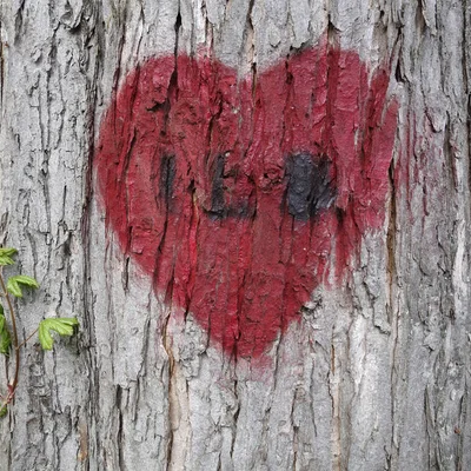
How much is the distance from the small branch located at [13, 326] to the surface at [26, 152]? 18.3 cm
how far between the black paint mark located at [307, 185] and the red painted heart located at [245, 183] 5.8 cm
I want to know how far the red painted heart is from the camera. 77.2 cm
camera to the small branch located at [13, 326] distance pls 86.9 cm
